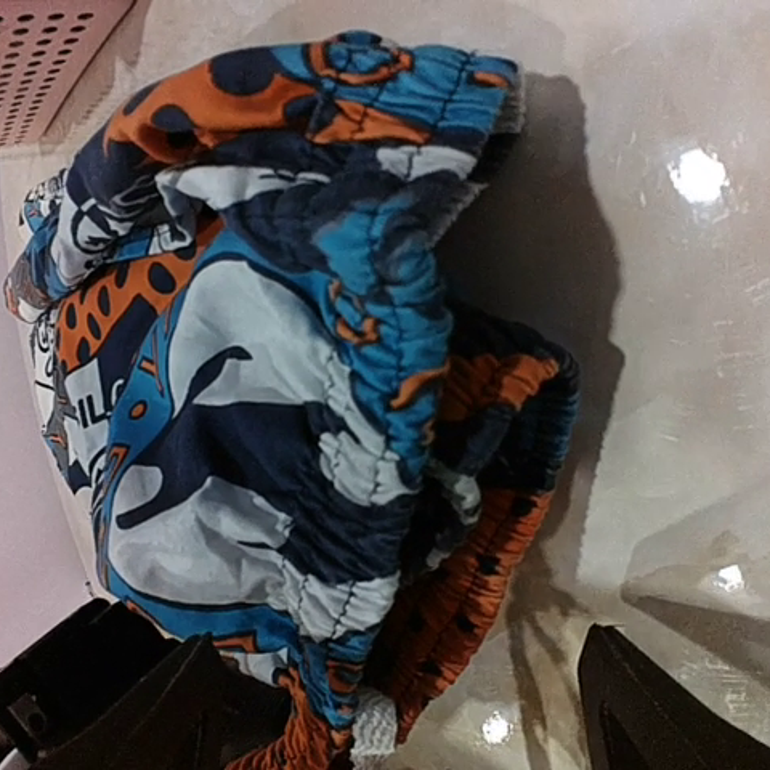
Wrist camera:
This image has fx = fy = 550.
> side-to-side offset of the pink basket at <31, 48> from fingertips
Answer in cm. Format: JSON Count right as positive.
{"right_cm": -19.4}
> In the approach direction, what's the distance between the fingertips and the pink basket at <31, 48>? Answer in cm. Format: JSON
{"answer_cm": 20.2}
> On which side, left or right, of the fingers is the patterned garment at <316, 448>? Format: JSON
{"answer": "left"}
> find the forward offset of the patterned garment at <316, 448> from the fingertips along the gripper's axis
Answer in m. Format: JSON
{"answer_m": 0.016}
